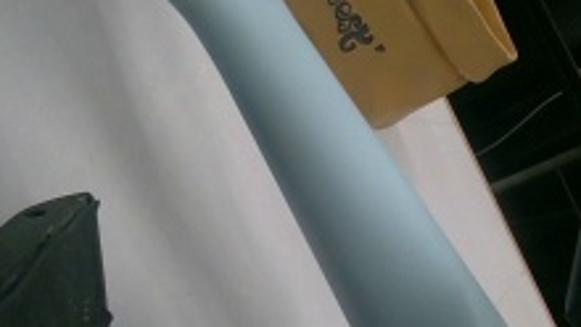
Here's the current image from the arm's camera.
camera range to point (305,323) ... 176 millimeters
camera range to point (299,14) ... 246 millimeters
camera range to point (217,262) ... 158 millimeters
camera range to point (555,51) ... 1233 millimeters
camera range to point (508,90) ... 1621 millimeters
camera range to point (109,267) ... 129 millimeters
